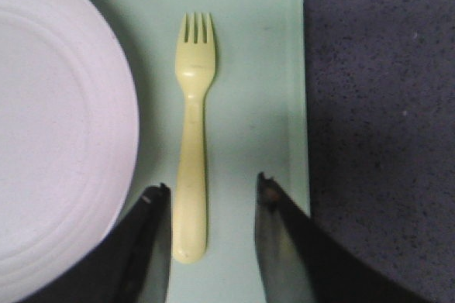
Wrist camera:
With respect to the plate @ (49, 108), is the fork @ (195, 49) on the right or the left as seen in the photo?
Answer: Right
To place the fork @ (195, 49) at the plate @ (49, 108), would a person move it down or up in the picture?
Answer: Down
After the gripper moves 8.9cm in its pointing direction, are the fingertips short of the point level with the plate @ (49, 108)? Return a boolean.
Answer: True
